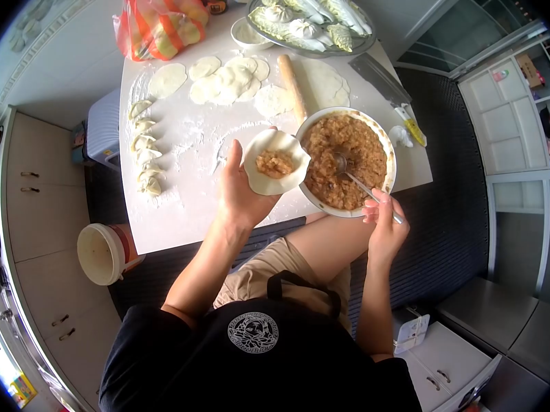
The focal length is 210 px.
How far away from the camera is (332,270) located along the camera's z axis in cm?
45.8

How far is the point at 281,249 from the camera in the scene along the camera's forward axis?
1.594ft

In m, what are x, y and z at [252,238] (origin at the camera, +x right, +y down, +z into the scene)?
(-0.115, 0.169, 1.081)

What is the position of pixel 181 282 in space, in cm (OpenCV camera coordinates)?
(-15.3, 12.4, 30.6)

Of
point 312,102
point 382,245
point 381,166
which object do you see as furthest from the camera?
point 312,102

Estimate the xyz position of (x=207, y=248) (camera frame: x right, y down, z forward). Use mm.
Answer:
(-99, 63, 298)

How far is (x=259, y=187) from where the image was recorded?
1.003 ft

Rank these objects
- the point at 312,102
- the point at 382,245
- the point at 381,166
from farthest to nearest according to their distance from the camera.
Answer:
the point at 312,102
the point at 381,166
the point at 382,245

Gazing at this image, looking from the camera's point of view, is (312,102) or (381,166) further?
(312,102)

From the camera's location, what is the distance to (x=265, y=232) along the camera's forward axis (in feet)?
3.582

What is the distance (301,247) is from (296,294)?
108mm

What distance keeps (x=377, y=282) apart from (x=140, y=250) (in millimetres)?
510

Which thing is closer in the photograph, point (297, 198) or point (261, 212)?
point (261, 212)

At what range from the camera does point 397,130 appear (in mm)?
433

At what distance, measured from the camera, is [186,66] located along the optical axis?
0.430 m

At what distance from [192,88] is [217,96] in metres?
0.071

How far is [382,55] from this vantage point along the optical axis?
44.9 centimetres

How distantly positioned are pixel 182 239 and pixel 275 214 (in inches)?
8.40

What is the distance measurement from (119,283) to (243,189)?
1173 millimetres

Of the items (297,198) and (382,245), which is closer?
(382,245)

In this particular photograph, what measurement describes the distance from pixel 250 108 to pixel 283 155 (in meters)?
0.204

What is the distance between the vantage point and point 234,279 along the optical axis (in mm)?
456

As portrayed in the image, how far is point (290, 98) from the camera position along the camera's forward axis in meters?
0.442
